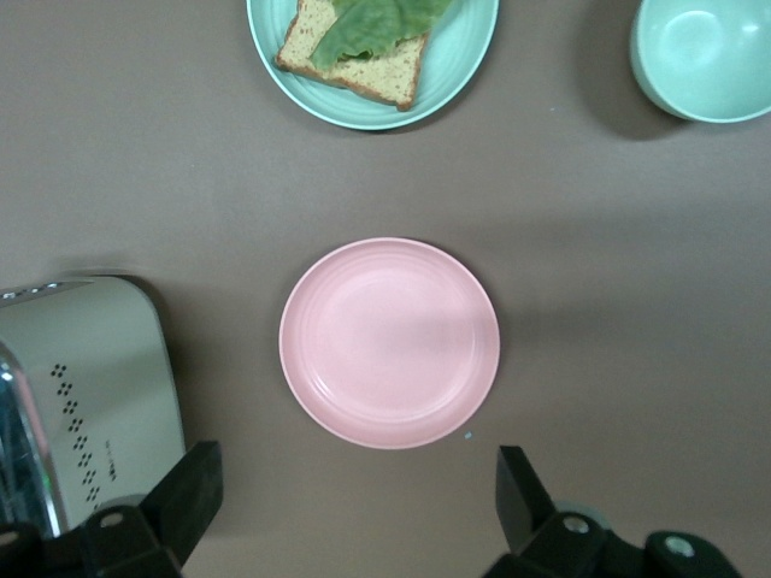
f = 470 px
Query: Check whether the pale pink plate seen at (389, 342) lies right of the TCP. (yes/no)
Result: Yes.
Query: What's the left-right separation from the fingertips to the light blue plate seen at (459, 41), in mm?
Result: Best guess: 68 mm right.
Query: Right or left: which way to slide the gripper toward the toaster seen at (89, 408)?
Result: Should be left.
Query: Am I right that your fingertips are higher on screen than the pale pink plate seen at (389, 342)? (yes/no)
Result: No.
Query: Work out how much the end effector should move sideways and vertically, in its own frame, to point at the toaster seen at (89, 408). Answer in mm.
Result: It's 204 mm left and 34 mm down.
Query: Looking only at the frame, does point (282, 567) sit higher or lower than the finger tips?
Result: Point (282, 567) is lower in the frame.
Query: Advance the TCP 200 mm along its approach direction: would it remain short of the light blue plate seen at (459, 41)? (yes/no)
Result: Yes.
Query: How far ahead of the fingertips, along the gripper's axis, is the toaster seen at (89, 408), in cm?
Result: I'd say 16.3 cm.
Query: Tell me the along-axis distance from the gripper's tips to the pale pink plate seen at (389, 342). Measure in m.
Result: 0.278 m along the approach axis.
